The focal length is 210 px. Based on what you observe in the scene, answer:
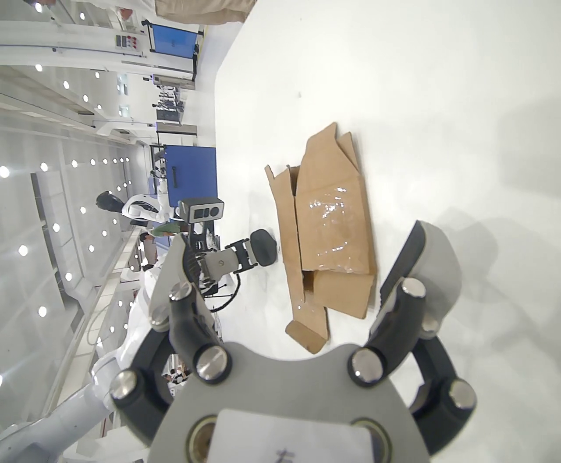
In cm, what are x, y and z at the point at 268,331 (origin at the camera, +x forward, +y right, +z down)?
(39.7, -3.5, 21.9)

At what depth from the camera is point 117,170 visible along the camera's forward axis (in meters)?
5.64

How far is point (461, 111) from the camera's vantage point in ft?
0.37

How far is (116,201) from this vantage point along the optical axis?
83.15 inches

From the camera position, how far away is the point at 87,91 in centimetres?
453.1

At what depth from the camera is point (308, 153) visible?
0.22m

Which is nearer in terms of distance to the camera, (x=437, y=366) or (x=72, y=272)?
(x=437, y=366)

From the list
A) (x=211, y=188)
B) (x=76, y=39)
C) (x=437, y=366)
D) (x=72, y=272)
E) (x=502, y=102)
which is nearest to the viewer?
(x=437, y=366)

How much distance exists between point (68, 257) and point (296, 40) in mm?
7069

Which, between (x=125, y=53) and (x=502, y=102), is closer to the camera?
(x=502, y=102)

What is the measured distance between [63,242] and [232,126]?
667.4cm

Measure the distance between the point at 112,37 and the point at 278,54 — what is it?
6.03 metres

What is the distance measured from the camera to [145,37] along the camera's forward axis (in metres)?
4.04

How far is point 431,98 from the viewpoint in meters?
0.13

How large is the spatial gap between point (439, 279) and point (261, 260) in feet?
0.94

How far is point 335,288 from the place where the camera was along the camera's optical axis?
203 millimetres

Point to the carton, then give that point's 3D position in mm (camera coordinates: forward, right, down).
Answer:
(333, 223), at (194, 44, 5)

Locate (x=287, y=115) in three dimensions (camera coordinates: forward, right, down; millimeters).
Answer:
(273, 2, -133)
